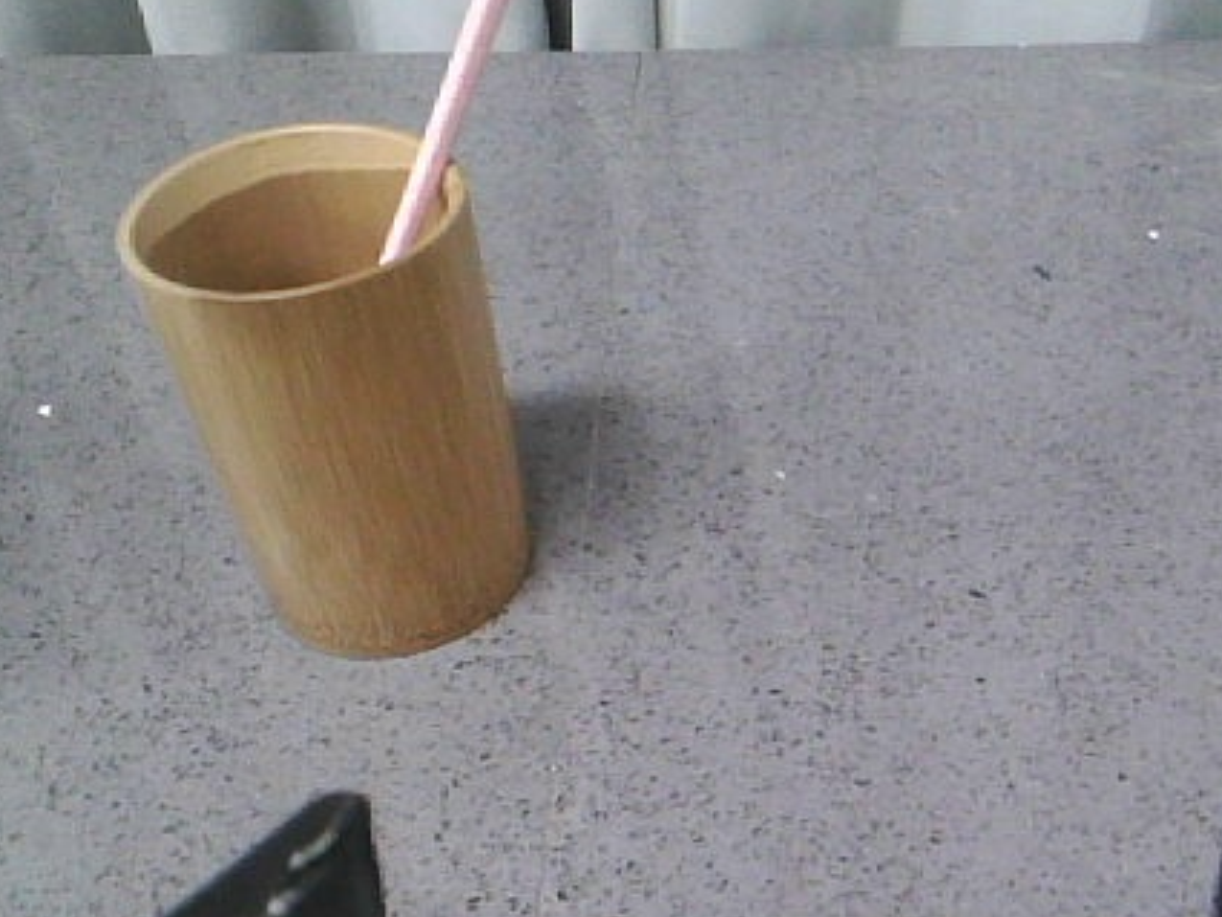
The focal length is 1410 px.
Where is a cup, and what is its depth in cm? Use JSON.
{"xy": [337, 375], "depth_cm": 33.6}
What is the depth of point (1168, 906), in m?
0.352
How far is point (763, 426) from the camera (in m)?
0.485
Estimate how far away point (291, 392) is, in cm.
33.6
